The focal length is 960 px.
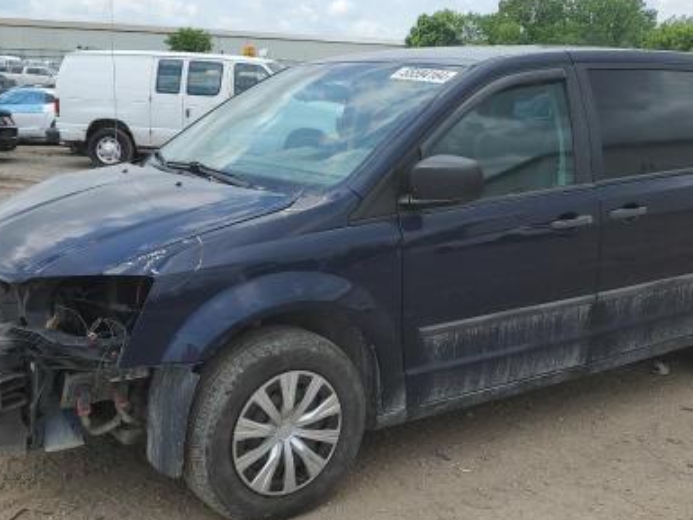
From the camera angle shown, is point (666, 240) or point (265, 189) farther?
point (666, 240)

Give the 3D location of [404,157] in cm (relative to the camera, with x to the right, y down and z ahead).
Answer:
(24, -43, 401)

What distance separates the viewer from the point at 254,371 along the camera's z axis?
360 centimetres

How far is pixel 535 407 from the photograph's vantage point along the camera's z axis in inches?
204

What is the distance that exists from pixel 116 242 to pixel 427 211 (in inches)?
50.9

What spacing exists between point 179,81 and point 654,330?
13.2m

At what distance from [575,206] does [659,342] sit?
107 centimetres

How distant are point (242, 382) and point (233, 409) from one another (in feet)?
0.35

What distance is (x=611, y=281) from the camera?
4715 millimetres

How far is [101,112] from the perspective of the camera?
56.3 feet

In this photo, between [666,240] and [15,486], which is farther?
[666,240]

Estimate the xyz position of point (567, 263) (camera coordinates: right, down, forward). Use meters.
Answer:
(1.05, 0.02, 4.51)

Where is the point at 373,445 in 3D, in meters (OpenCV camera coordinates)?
(0.13, 0.90, 4.64)

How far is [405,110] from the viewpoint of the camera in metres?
4.19

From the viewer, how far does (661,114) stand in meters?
5.01

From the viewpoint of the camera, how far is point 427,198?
12.7ft

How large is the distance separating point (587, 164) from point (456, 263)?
0.97 m

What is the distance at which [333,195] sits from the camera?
12.8 feet

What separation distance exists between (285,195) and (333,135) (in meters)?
0.49

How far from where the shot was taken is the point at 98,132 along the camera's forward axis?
56.7 ft
